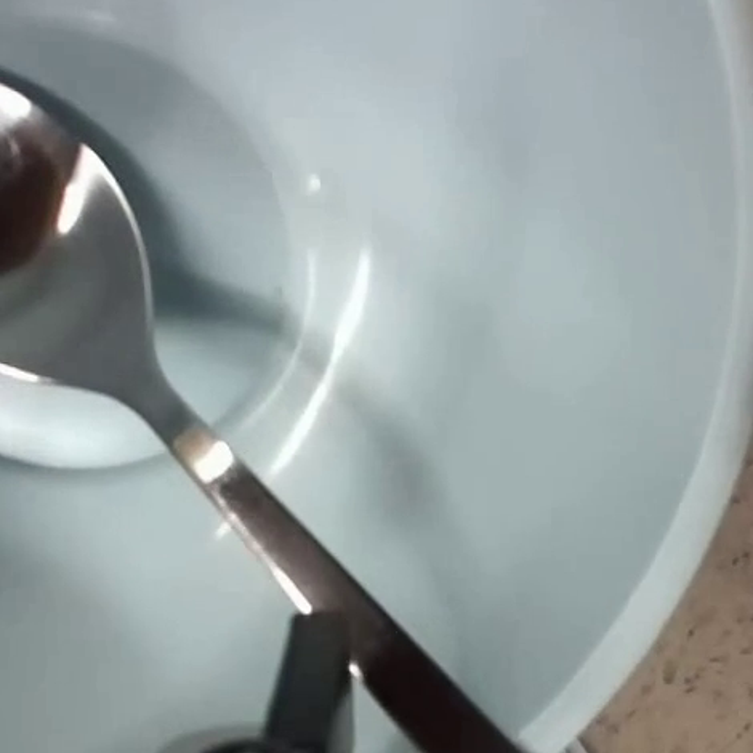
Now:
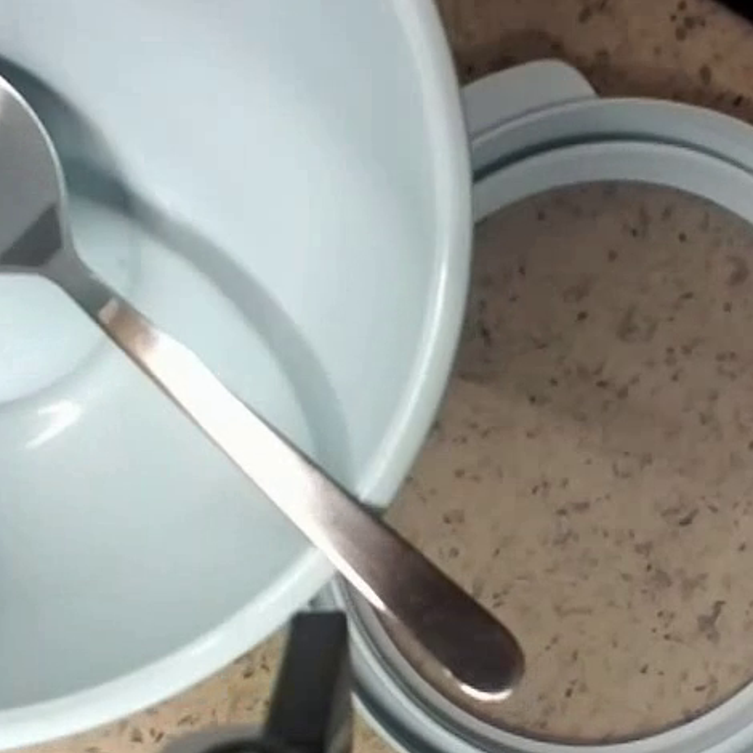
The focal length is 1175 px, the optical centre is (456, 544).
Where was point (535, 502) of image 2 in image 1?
[734, 575]
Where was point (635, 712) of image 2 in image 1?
out of view
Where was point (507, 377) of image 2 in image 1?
hidden
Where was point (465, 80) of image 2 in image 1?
hidden
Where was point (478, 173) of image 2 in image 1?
hidden
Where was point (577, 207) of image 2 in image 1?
out of view
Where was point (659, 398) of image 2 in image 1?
out of view
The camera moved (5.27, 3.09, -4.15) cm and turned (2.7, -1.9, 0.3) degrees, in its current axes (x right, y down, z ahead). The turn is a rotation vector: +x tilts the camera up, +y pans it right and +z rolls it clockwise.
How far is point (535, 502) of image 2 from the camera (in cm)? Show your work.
In image 1: (734, 575)
Lens distortion: small
With the camera's turn undone = (734, 575) rotated by (-2.7, 1.9, -0.3) degrees = (777, 629)
Disparity in x = 777 - 535 = 242 px
Pixels from centre = 777 - 456 = 321 px
Depth = (focal length · move right - pixels from centre · move ahead) / disparity = (1175 · 5.27 - 321 · (-4.15)) / 242 = (6192.25 - (-1332.15)) / 242 = 7524.4 / 242 = 31.1 cm
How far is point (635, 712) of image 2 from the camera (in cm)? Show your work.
In image 1: out of view, so can't triangulate
Estimated depth ≈ 33.1 cm
